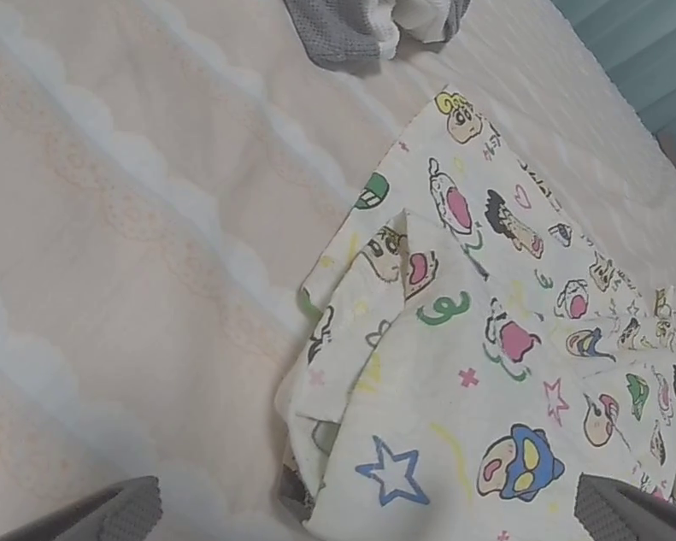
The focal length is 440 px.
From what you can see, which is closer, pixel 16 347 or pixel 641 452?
pixel 16 347

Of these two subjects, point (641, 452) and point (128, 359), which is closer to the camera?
point (128, 359)

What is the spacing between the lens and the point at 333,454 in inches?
5.21

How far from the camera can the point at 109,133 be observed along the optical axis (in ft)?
0.506

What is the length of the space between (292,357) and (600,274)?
329mm

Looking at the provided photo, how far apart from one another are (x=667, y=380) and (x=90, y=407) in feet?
1.695

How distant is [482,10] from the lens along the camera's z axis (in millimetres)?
522

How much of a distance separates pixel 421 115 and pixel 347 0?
9.1 cm

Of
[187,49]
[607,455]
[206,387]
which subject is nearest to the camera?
[206,387]

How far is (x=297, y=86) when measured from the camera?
232 millimetres

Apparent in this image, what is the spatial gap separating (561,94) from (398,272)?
559mm

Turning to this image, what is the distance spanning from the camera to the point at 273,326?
0.166m

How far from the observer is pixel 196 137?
17.8 cm

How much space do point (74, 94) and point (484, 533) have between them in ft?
0.776

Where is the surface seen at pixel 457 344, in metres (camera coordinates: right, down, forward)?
(0.046, 0.028, 0.165)

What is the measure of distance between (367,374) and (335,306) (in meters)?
0.029

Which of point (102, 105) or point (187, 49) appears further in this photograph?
point (187, 49)

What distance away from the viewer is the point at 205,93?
19.1 cm

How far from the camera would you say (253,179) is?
18.8 cm

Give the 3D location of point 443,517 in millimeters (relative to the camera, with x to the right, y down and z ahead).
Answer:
(35, 84, 135)

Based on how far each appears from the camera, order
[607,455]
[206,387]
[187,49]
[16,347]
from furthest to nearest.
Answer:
[607,455]
[187,49]
[206,387]
[16,347]

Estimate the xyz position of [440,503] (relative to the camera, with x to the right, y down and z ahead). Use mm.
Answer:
(34, 79, 137)

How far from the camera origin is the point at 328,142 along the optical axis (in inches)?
9.00
